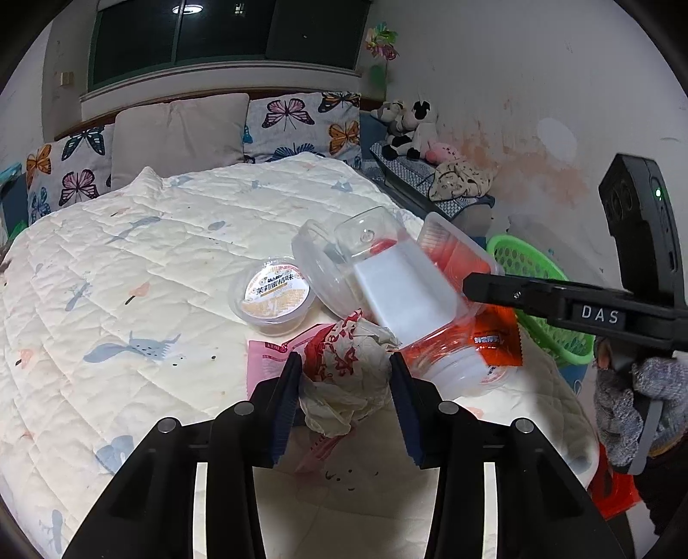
Operator: I need to know: is the point at x=501, y=326 nearer the camera than the point at x=169, y=425 is? Answer yes or no.
Robot: no
Operator: delta depth the point at x=398, y=197 vs the point at x=403, y=259? A rough figure will do. Reply in plain English.
Robot: 104 centimetres.
Operator: Where along the depth axis is the point at x=233, y=393, counting from the camera? A rough figure will do. Reply in plain English.
Robot: Around 16 centimetres.
